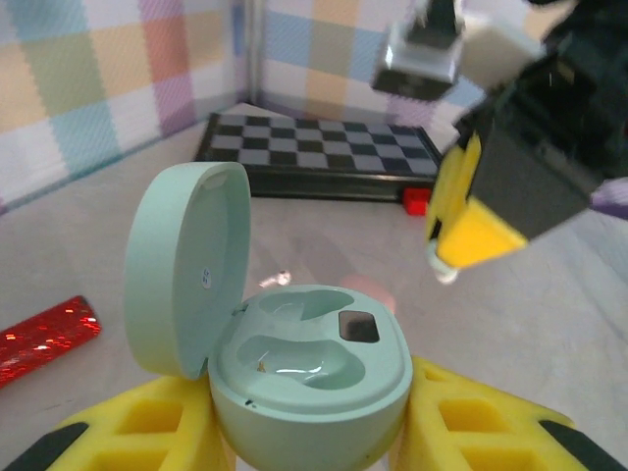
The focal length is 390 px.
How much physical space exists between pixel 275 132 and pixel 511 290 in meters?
0.390

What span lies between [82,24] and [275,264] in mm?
392

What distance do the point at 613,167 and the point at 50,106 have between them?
0.570m

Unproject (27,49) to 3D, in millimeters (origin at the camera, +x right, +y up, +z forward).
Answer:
(-321, 214, 436)

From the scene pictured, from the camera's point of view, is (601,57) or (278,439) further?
(601,57)

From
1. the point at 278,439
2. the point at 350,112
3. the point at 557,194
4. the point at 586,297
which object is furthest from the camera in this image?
the point at 350,112

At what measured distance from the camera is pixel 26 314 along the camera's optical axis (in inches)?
13.56

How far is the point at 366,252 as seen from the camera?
45.5cm

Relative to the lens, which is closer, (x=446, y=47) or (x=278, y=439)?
(x=278, y=439)

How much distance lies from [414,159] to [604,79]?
41.6 cm

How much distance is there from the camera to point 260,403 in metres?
0.061

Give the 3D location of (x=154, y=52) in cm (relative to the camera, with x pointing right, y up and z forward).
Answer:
(-23.8, 28.5, 59.0)

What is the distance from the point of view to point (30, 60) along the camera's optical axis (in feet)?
1.451

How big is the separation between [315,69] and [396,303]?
54.3 centimetres

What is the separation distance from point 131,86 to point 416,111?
0.482 meters

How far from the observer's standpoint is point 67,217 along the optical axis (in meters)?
0.457

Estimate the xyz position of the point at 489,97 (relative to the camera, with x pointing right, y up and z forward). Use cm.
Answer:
(9.6, 7.4, 20.4)

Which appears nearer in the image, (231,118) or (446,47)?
(446,47)

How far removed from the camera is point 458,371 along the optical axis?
1.112 ft

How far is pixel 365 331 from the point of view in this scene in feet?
0.271

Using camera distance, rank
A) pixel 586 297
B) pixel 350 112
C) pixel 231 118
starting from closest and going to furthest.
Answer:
pixel 586 297 → pixel 231 118 → pixel 350 112

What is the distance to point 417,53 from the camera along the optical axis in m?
0.188

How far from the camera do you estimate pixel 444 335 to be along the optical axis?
1.211ft
